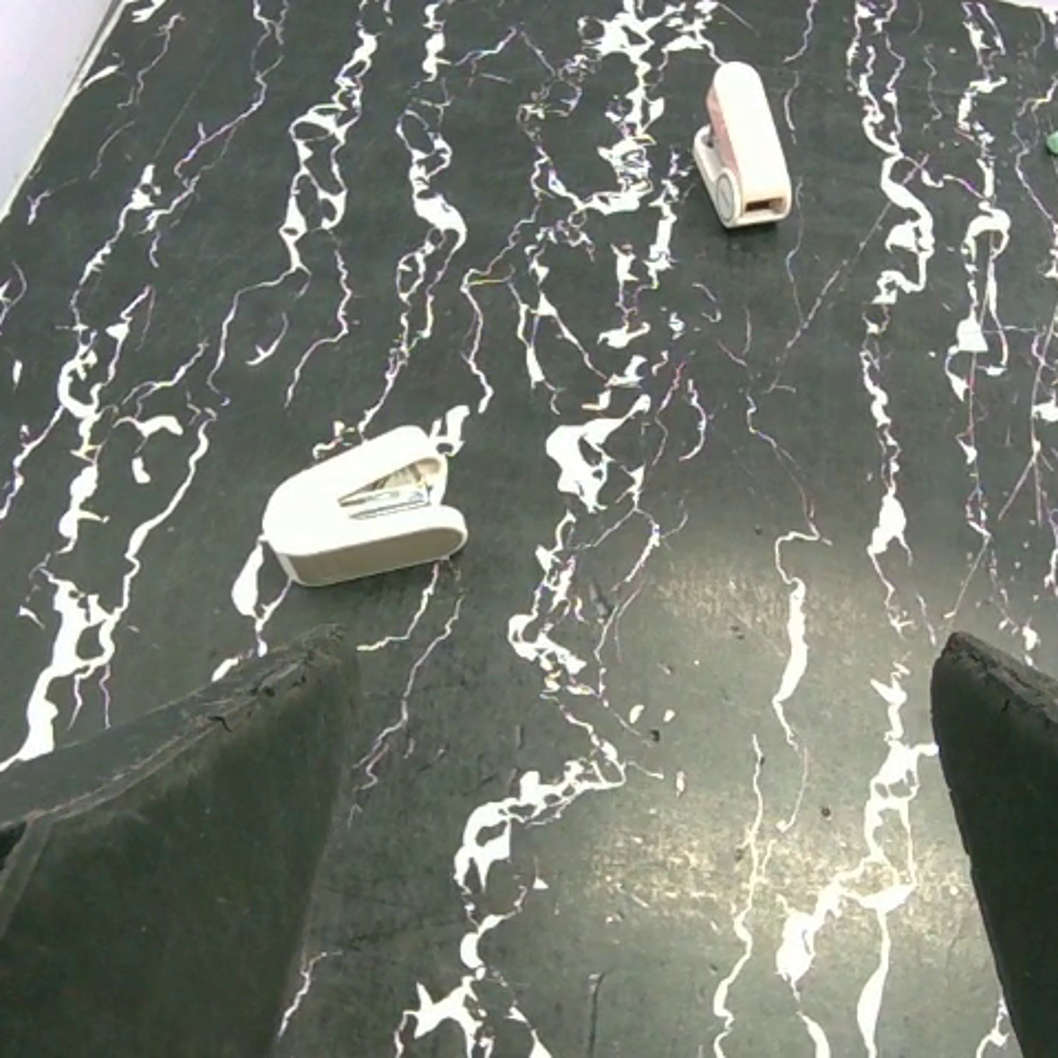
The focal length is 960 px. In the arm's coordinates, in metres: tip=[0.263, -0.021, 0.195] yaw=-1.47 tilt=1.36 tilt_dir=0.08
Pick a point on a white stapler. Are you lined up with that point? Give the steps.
White stapler: at (366, 510)
Going straight down, the gripper lands at: (584, 849)
Offset right in the image ≈ -0.082 m
Offset up in the image ≈ 0.107 m
Image right, in the arm's axes = (cos(yaw), sin(yaw)) = (cos(-1.47), sin(-1.47)) = (0.101, -0.995)
Image up, in the arm's axes = (-sin(yaw), cos(yaw)) = (0.995, 0.101)
Move = offset right · image right + offset up · image up = -0.082 · (0.101, -0.995) + 0.107 · (0.995, 0.101) = (0.098, 0.092) m
New position = tip + move = (0.263, -0.021) + (0.098, 0.092) = (0.361, 0.071) m
Distance to move = √(0.098² + 0.092²) = 0.134 m
Lined up (within 0.02 m)? 0.134 ≥ 0.02, so no
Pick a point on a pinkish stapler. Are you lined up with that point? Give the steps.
Pinkish stapler: at (746, 146)
Going straight down, the gripper lands at: (584, 849)
Offset right in the image ≈ 0.056 m
Offset up in the image ≈ 0.288 m
Image right, in the arm's axes = (cos(yaw), sin(yaw)) = (cos(-1.47), sin(-1.47)) = (0.101, -0.995)
Image up, in the arm's axes = (-sin(yaw), cos(yaw)) = (0.995, 0.101)
Move = offset right · image right + offset up · image up = 0.056 · (0.101, -0.995) + 0.288 · (0.995, 0.101) = (0.292, -0.027) m
New position = tip + move = (0.263, -0.021) + (0.292, -0.027) = (0.555, -0.048) m
Distance to move = √(0.292² + (-0.027)²) = 0.293 m
Lined up (within 0.02 m)? 0.293 ≥ 0.02, so no
